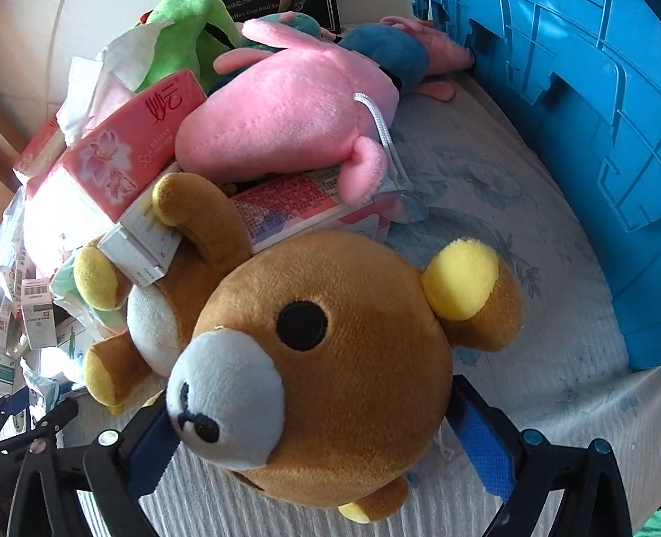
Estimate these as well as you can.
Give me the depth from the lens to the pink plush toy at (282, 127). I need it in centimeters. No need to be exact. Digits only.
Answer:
11
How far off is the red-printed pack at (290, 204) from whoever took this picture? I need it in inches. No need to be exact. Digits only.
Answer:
5
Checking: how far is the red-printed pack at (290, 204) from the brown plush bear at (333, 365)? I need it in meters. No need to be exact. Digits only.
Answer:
0.08
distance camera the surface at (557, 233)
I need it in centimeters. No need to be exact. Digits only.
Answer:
19
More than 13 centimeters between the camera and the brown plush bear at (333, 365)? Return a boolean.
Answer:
False
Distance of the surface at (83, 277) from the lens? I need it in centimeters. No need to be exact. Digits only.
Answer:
9
